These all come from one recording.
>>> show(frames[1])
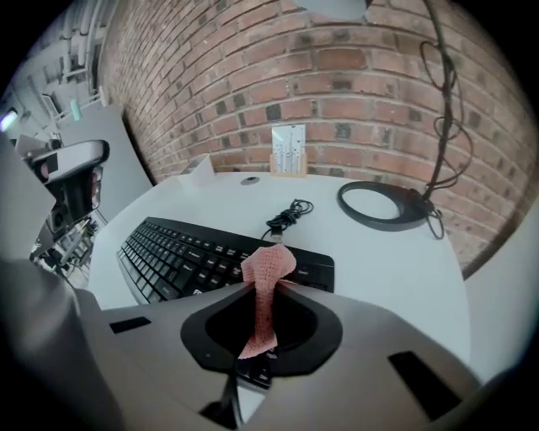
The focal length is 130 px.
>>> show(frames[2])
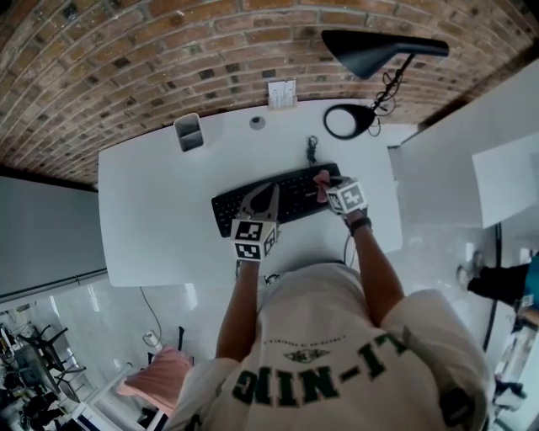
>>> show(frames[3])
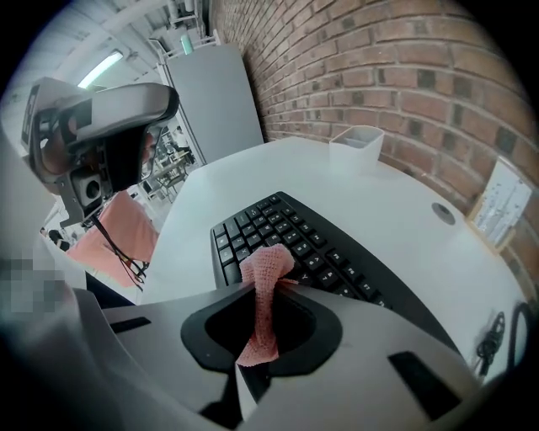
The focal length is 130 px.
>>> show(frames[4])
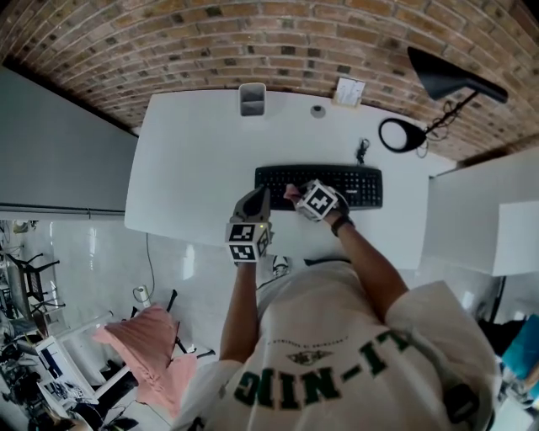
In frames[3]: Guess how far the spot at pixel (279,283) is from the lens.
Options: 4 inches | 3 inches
4 inches
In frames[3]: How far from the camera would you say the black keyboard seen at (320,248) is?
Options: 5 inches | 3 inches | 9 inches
5 inches
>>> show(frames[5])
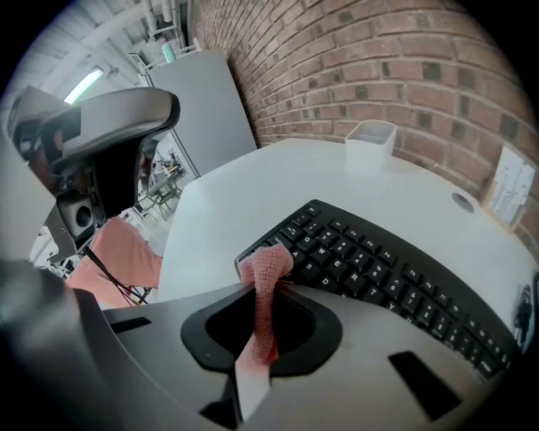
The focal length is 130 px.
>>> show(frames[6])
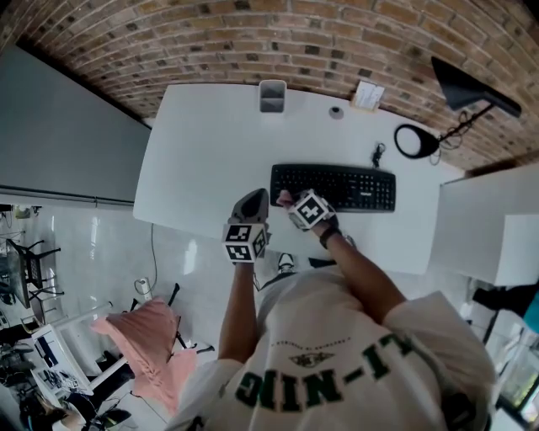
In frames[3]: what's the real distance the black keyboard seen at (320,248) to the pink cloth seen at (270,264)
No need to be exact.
2 inches.
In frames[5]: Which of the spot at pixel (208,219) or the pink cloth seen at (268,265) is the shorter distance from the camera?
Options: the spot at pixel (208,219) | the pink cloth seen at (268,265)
the pink cloth seen at (268,265)
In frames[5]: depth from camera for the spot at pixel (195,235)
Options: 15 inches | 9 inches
9 inches
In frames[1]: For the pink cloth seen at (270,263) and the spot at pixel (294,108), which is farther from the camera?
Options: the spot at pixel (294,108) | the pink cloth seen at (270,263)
the spot at pixel (294,108)
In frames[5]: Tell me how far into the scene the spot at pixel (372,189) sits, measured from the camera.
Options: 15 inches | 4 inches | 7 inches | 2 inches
7 inches
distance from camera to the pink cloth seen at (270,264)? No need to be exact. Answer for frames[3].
4 inches.
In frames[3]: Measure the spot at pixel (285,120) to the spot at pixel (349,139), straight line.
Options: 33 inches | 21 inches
21 inches
